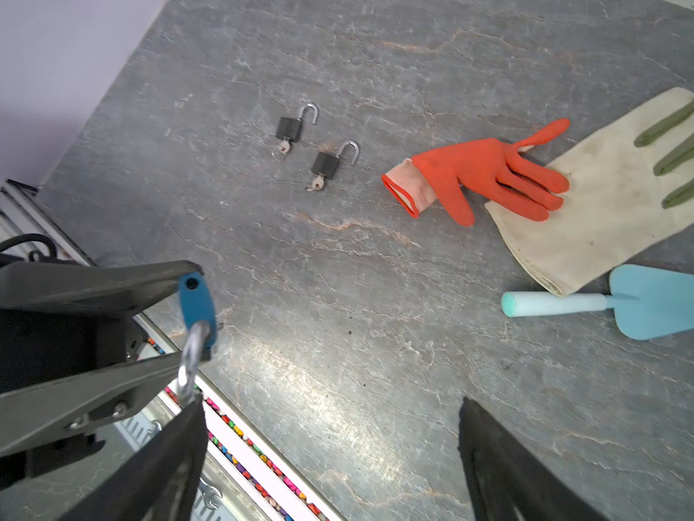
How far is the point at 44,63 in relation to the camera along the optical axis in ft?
1.42

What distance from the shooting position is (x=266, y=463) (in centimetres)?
37.4

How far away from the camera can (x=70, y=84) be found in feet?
1.54

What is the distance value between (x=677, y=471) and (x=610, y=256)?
0.20 m

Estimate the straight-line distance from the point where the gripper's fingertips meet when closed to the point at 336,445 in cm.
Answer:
31.0

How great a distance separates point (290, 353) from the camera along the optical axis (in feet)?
1.25

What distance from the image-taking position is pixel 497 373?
1.132 feet

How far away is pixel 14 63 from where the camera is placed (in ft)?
1.34

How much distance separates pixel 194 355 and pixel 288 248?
281 mm

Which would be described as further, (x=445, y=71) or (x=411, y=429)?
(x=445, y=71)

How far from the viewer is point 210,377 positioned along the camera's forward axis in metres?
0.40

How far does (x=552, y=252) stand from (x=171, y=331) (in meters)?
0.50

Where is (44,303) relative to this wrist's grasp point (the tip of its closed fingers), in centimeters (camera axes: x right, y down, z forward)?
(-13.5, -2.9, 3.3)

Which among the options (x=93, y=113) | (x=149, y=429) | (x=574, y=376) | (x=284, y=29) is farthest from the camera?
(x=93, y=113)

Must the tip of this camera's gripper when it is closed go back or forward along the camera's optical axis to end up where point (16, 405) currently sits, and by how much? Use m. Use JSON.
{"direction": "forward", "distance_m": 0.018}

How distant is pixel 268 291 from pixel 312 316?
7.0 cm

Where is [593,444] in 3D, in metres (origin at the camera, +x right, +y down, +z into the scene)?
(0.255, 0.179, 0.324)

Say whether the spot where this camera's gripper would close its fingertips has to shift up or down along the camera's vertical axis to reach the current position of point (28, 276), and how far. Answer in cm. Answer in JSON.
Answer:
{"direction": "up", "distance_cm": 4.0}

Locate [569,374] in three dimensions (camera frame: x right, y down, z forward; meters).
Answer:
(0.241, 0.116, 0.335)

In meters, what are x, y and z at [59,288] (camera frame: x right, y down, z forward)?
(-0.135, 0.012, 0.130)

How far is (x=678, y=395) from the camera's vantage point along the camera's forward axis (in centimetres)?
31.9

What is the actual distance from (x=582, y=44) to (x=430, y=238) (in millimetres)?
302

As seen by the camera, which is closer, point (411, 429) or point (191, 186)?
point (411, 429)

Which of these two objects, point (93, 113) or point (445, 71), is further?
point (93, 113)

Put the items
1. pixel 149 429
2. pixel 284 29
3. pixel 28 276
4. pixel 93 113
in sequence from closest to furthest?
pixel 28 276 < pixel 149 429 < pixel 284 29 < pixel 93 113

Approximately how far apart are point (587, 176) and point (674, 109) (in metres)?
0.12

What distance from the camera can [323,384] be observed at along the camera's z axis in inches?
14.62
